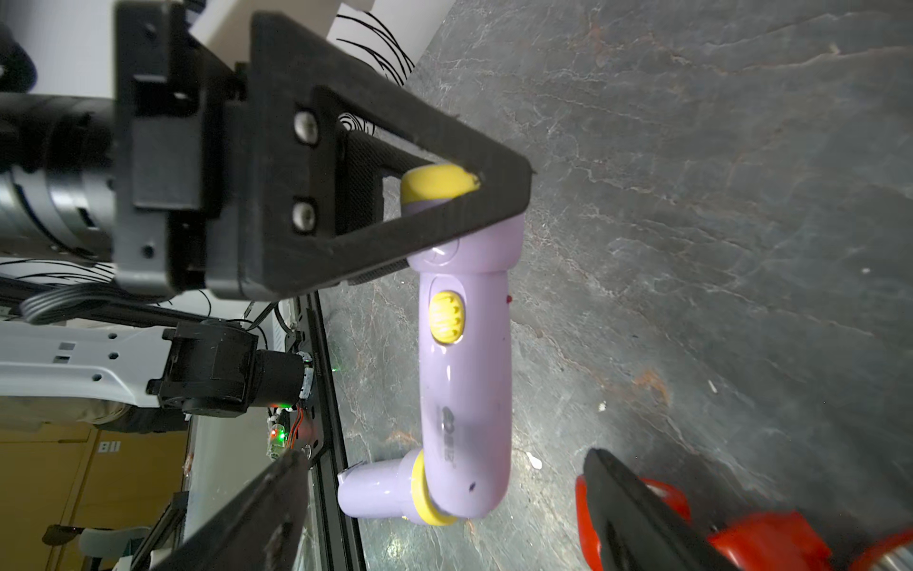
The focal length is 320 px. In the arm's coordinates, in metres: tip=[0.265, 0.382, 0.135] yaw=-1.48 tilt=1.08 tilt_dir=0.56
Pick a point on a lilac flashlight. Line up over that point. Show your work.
Lilac flashlight: at (465, 370)
Where the gripper would land: (499, 463)
Error right in the image ~ 0.001 m
Error up in the image ~ 0.027 m
Image right, in the arm's axes = (cos(yaw), sin(yaw)) = (cos(-1.48), sin(-1.48)) = (0.091, -0.996)
Image up, in the arm's axes = (-sin(yaw), cos(yaw)) = (0.996, 0.091)
Move = error right * image right + error up * image up = 0.001 * (0.091, -0.996) + 0.027 * (0.996, 0.091) = (0.027, 0.001) m
Goal = tip + move = (0.265, 0.382) + (0.027, 0.001) = (0.292, 0.383) m
Distance to move = sqrt(0.027**2 + 0.001**2) = 0.027 m
Lined up before the move (within 0.02 m)? 0.027 >= 0.02, so no
